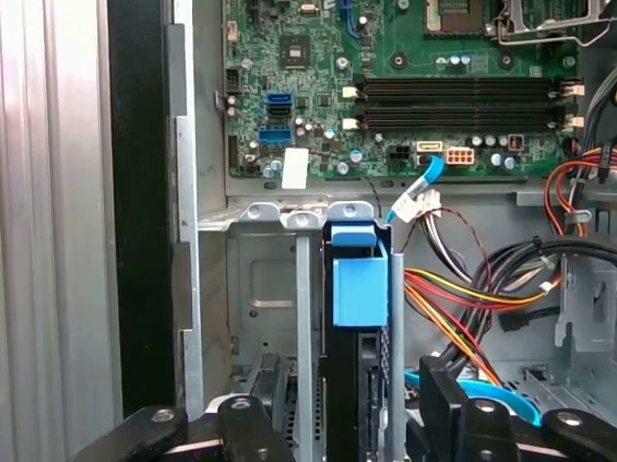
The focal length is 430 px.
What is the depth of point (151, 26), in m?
0.14
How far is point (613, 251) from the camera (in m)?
0.24
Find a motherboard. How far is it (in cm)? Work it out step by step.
Pixel: (382, 55)
Edges: (226, 58), (577, 58)
Apparent span = 577 - 226 = 351 px
Physical span ≈ 24.2 cm
Distance from the camera = focal length * physical span / apparent span = 430 * 24.2 / 351 = 29.6 cm
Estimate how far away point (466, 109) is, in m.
0.29
